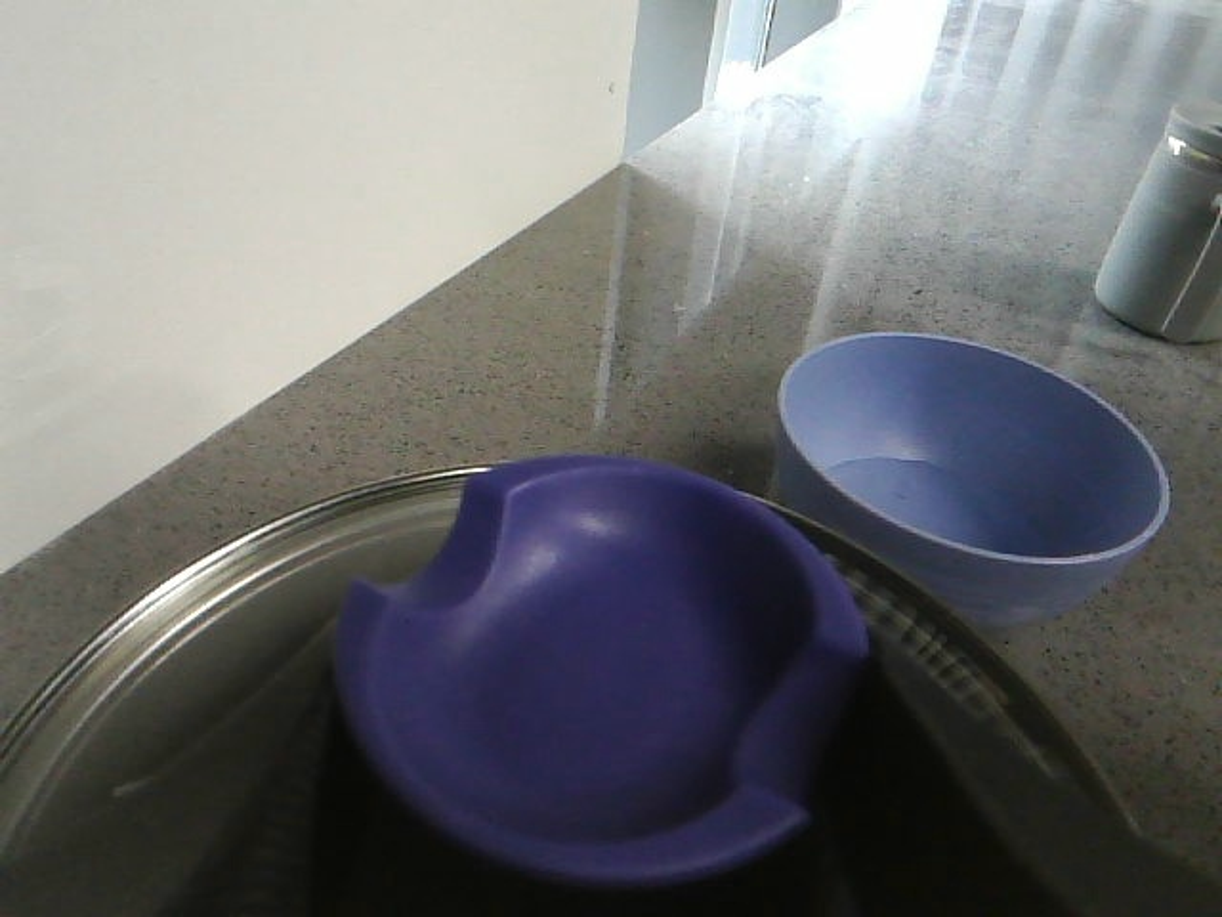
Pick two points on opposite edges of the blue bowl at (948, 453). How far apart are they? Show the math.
Real size ≈ 14.4 cm
Edge pixels: (797, 362), (1124, 563)
Size in the image = √((1124 - 797)² + (563 - 362)²) = 384 px
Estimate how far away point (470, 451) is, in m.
0.435
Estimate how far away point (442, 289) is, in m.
0.552
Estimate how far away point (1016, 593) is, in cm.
32.5
